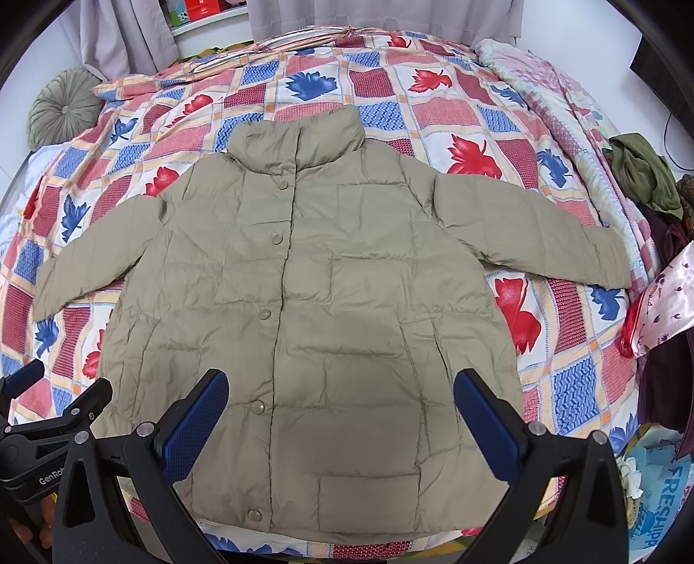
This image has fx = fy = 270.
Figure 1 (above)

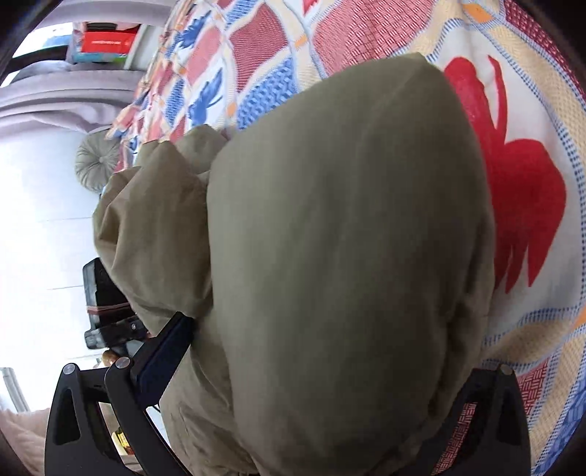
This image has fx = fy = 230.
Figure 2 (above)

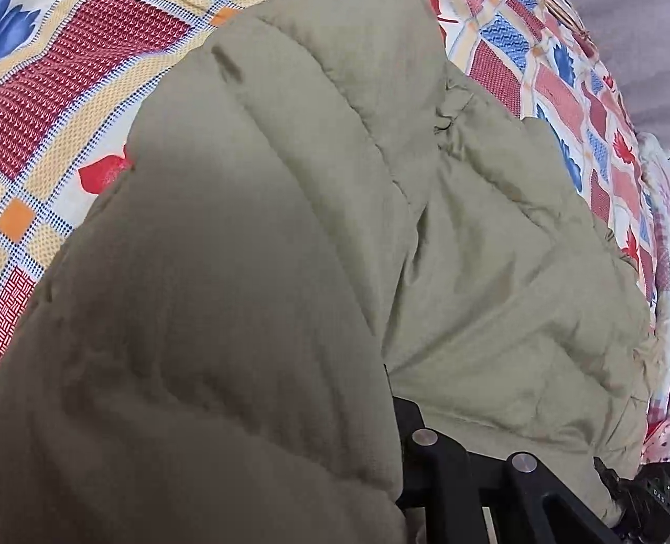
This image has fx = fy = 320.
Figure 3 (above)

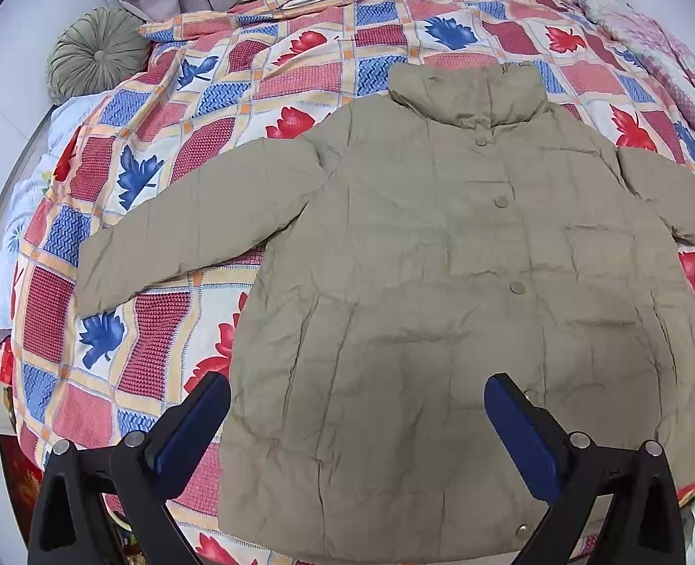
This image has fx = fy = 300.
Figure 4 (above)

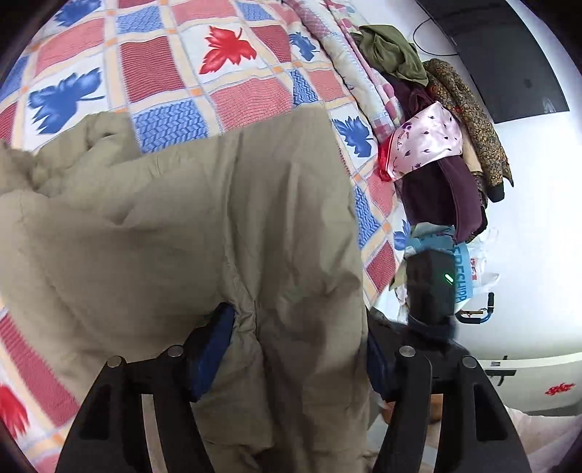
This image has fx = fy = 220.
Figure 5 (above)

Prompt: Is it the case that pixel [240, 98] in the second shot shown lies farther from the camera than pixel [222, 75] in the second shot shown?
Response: No.

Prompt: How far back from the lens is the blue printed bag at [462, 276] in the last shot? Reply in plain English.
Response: It's roughly 68.7 cm from the lens.

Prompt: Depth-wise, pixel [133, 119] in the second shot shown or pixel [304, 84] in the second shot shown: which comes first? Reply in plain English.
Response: Pixel [304, 84] in the second shot shown is nearer the lens.

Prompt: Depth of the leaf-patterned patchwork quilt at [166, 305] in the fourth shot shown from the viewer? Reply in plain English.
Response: Maybe 34.0 cm.

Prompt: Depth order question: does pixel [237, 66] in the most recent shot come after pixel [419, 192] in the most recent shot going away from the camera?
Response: No.

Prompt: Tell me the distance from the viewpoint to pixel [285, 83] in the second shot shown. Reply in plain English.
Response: Close to 15.0 cm.

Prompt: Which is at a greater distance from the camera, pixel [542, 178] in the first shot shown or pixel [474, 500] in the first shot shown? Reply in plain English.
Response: Pixel [542, 178] in the first shot shown is deeper.

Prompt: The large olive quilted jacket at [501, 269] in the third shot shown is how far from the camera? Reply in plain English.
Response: 16.0 cm from the camera.

